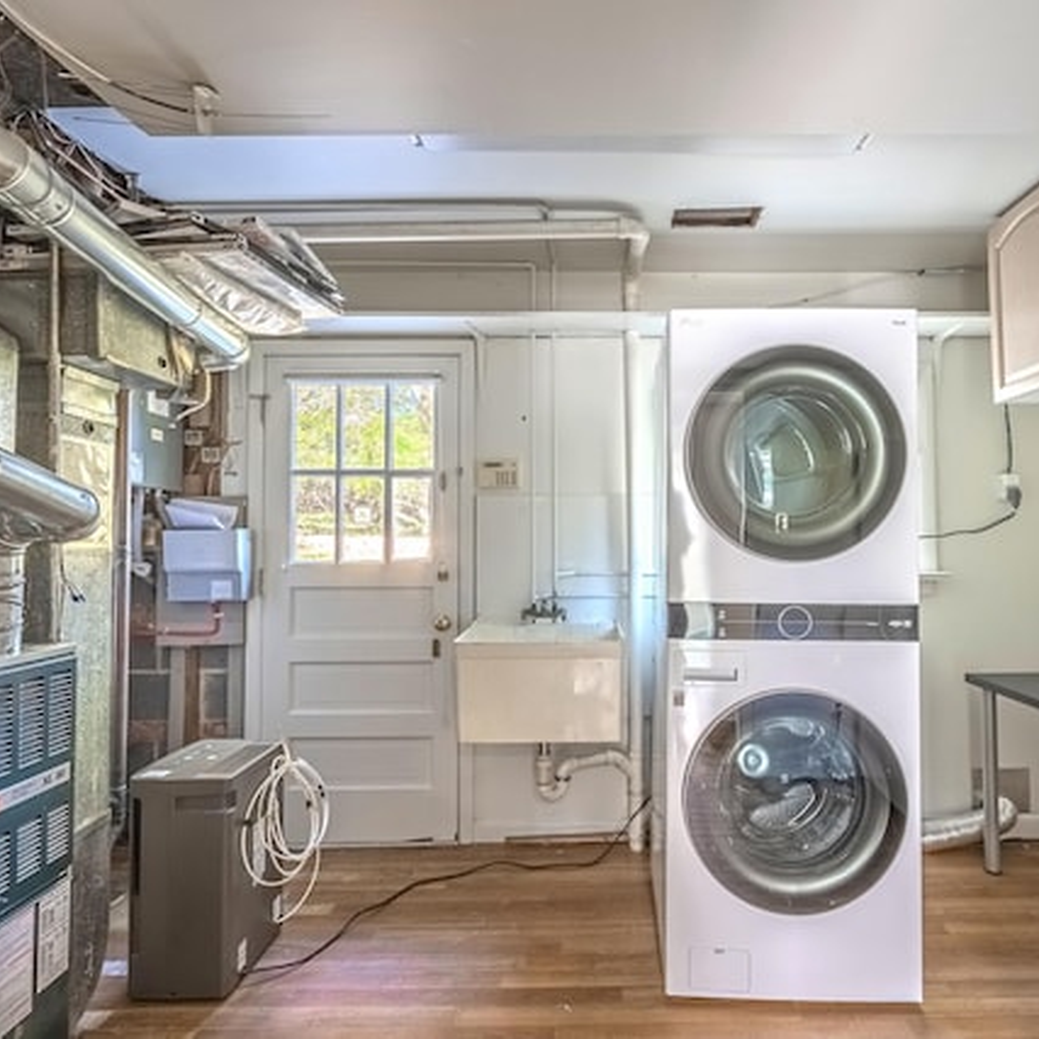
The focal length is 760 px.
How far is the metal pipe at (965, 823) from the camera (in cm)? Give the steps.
Opposite edges: (921, 839), (1019, 811)
Real span ≈ 39.9 cm
Apparent span = sqrt((1019 - 921)^2 + (839 - 811)^2) = 102 px
Depth = focal length * real span / apparent span = 760 * 39.9 / 102 = 297.3 cm
